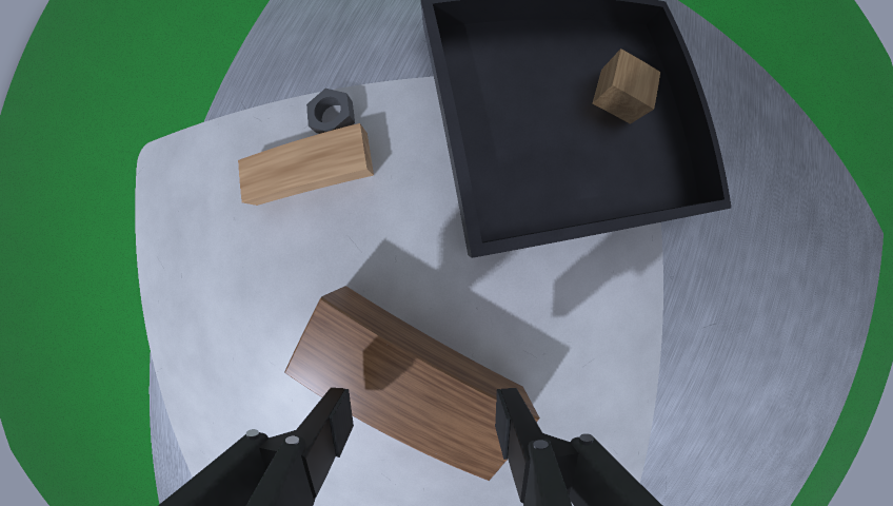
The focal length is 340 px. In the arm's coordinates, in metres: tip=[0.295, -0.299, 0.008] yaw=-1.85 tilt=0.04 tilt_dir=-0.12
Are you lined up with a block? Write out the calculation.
Block: pixel (403, 382)
Going straight down, the gripper lands at: (425, 392)
Gap right in the picture ~ -0.010 m
Gap up in the picture ~ 0.005 m
Picture right, in the arm's axes = (cos(yaw), sin(yaw)) = (cos(-1.85), sin(-1.85)) = (-0.276, -0.961)
Picture up, in the arm's axes = (-sin(yaw), cos(yaw)) = (0.961, -0.276)
Move = gap right * picture right + gap up * picture up = -0.010 * (-0.276, -0.961) + 0.005 * (0.961, -0.276) = (0.008, 0.008) m
Target = tip + move = (0.295, -0.299) + (0.008, 0.008) = (0.303, -0.291) m
Length of the move = sqrt(0.008**2 + 0.008**2) = 0.011 m
Lined up (within 0.02 m)? 0.011 < 0.02, so yes
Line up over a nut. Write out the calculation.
Nut: pixel (325, 103)
Going straight down, the gripper lands at: (425, 392)
Gap right in the picture ~ -0.062 m
Gap up in the picture ~ 0.157 m
Picture right, in the arm's axes = (cos(yaw), sin(yaw)) = (cos(-1.85), sin(-1.85)) = (-0.276, -0.961)
Picture up, in the arm's axes = (-sin(yaw), cos(yaw)) = (0.961, -0.276)
Move = gap right * picture right + gap up * picture up = -0.062 * (-0.276, -0.961) + 0.157 * (0.961, -0.276) = (0.168, 0.016) m
Target = tip + move = (0.295, -0.299) + (0.168, 0.016) = (0.463, -0.283) m
Length of the move = sqrt(0.168**2 + 0.016**2) = 0.169 m
Already lined up (within 0.02 m)? 0.169 >= 0.02, so no
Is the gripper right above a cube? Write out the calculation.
Cube: pixel (627, 86)
Going straight down, the gripper lands at: (425, 392)
Gap right in the picture ~ 0.114 m
Gap up in the picture ~ 0.160 m
Picture right, in the arm's axes = (cos(yaw), sin(yaw)) = (cos(-1.85), sin(-1.85)) = (-0.276, -0.961)
Picture up, in the arm's axes = (-sin(yaw), cos(yaw)) = (0.961, -0.276)
Move = gap right * picture right + gap up * picture up = 0.114 * (-0.276, -0.961) + 0.160 * (0.961, -0.276) = (0.122, -0.154) m
Target = tip + move = (0.295, -0.299) + (0.122, -0.154) = (0.417, -0.453) m
Length of the move = sqrt(0.122**2 + (-0.154)**2) = 0.196 m
Lined up (within 0.02 m)? 0.196 >= 0.02, so no
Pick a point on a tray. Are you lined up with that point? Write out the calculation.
Tray: pixel (557, 125)
Going straight down, the gripper lands at: (425, 392)
Gap right in the picture ~ 0.079 m
Gap up in the picture ~ 0.141 m
Picture right, in the arm's axes = (cos(yaw), sin(yaw)) = (cos(-1.85), sin(-1.85)) = (-0.276, -0.961)
Picture up, in the arm's axes = (-sin(yaw), cos(yaw)) = (0.961, -0.276)
Move = gap right * picture right + gap up * picture up = 0.079 * (-0.276, -0.961) + 0.141 * (0.961, -0.276) = (0.114, -0.115) m
Target = tip + move = (0.295, -0.299) + (0.114, -0.115) = (0.409, -0.414) m
Length of the move = sqrt(0.114**2 + (-0.115)**2) = 0.162 m
Lined up (within 0.02 m)? 0.162 >= 0.02, so no
